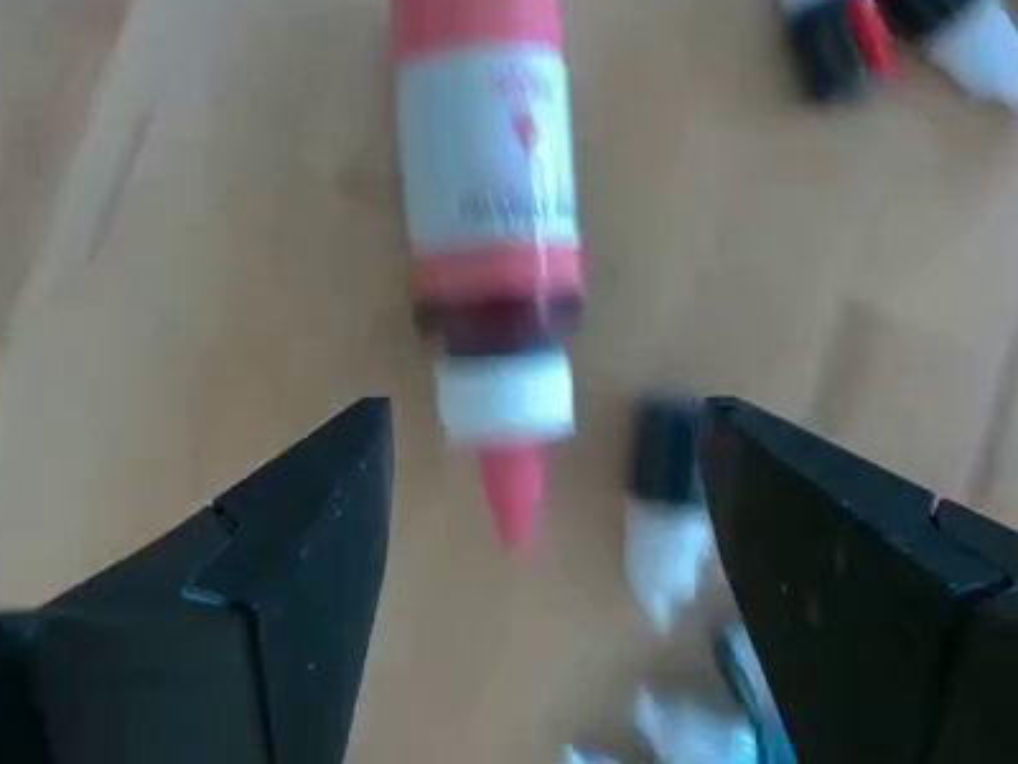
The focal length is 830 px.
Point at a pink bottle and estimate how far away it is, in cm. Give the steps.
Position in the image: (482, 92)
Endpoints: (413, 250), (577, 236)
Span in the image = √((577 - 413)² + (250 - 236)²) = 165 px
True span ≈ 3.0 cm
Depth = focal length × true span / span in the image = 830 × 3.0 / 165 = 15.1 cm
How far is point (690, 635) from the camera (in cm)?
18.6
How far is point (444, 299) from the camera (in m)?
0.145
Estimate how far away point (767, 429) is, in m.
0.093
